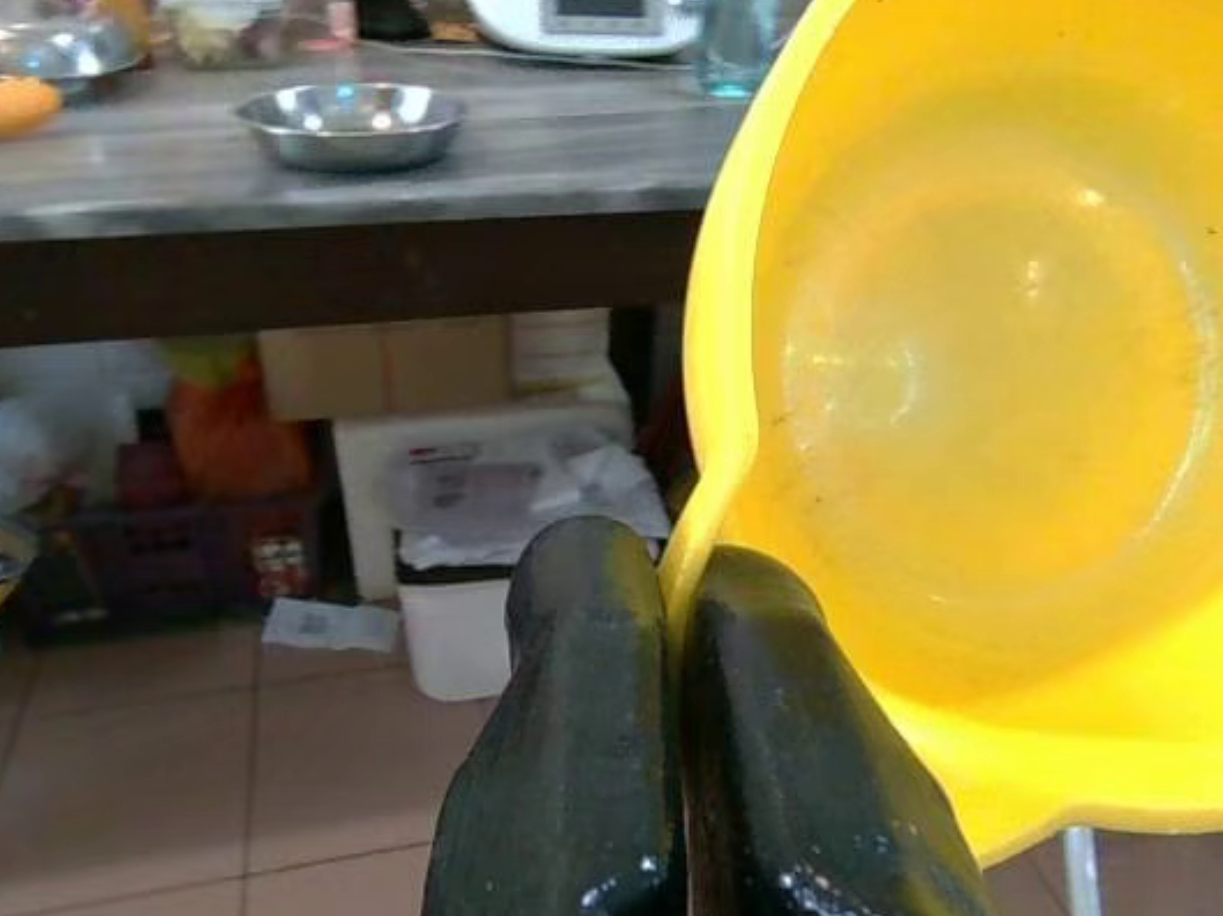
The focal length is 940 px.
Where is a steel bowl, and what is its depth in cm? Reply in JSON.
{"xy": [324, 114], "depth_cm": 68.6}
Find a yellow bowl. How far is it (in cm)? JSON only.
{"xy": [1013, 301], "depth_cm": 14.8}
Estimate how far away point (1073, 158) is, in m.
0.14
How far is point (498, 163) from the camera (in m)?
0.64
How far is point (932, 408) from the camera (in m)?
0.15
